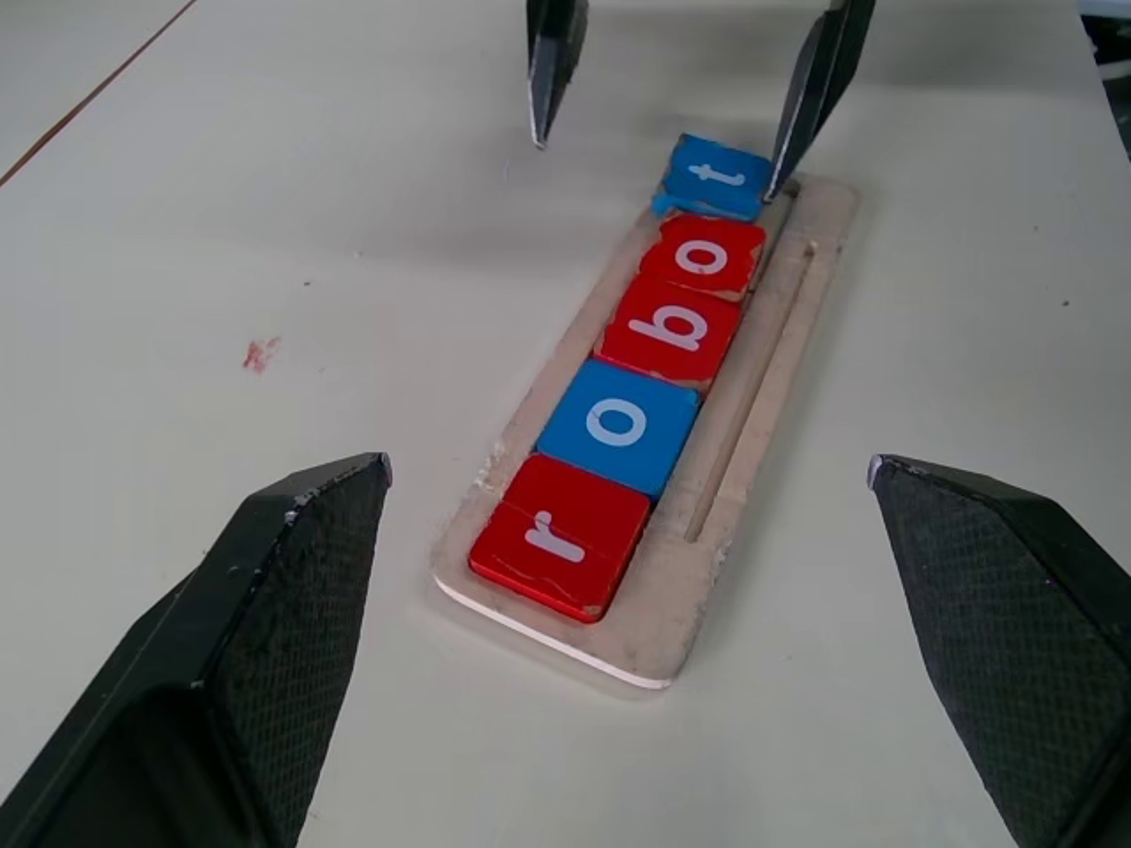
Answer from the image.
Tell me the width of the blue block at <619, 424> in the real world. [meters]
0.031 meters
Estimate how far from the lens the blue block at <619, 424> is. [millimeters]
167 millimeters
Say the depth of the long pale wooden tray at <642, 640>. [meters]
0.143 meters
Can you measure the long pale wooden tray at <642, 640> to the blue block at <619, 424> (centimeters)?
5.0 centimeters
